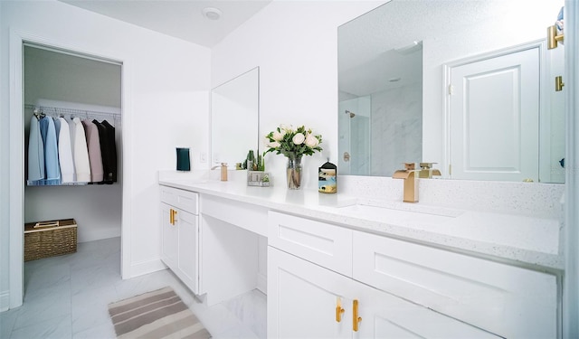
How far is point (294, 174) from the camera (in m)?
1.640
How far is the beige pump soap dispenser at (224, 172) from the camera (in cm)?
246.5
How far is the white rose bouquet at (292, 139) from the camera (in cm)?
160.1
